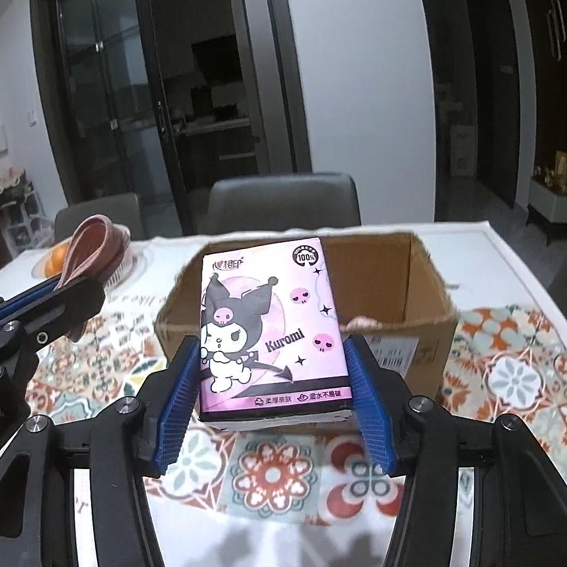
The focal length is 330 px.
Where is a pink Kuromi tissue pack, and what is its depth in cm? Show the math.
Position in the image: (271, 350)
Endpoints: (200, 342), (338, 327)
Size in pixels = sqrt((338 - 200)^2 + (342 - 327)^2) = 139 px
Actual size: about 4.8 cm
Distance from the camera = focal length * actual size / size in pixels = 330 * 4.8 / 139 = 11.4 cm
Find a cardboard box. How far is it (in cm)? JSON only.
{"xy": [383, 277], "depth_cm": 34.2}
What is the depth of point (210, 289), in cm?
12.3
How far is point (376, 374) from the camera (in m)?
0.088
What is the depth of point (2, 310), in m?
0.098
